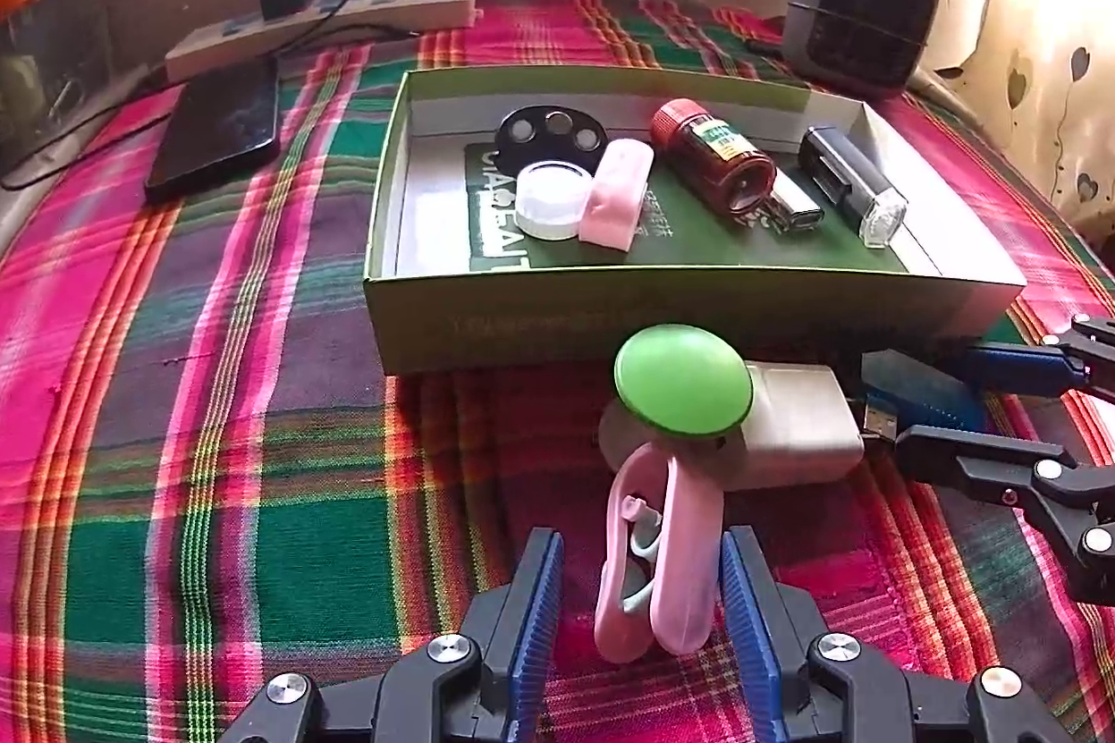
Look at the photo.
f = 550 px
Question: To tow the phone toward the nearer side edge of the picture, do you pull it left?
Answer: Yes

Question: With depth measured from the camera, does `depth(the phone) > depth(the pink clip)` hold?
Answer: Yes

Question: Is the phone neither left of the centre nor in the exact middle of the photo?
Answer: No

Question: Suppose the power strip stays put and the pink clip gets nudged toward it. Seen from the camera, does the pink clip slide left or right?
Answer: Left

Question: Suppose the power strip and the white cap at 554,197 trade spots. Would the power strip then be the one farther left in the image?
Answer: No

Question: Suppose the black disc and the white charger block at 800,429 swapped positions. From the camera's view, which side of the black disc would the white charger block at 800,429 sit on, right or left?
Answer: Left

